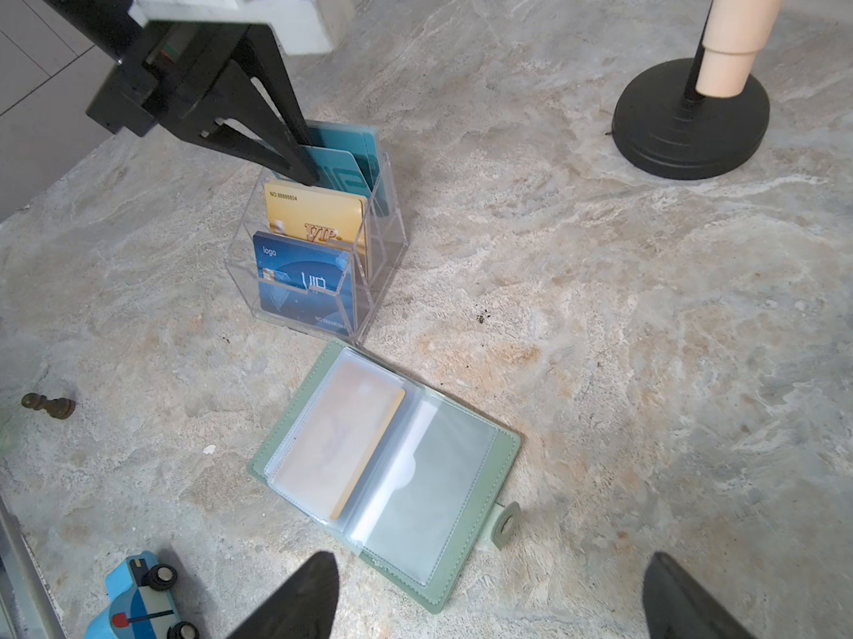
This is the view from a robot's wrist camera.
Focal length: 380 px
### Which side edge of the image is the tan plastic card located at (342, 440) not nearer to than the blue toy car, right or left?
Left.

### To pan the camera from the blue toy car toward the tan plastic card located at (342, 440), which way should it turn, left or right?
Right.

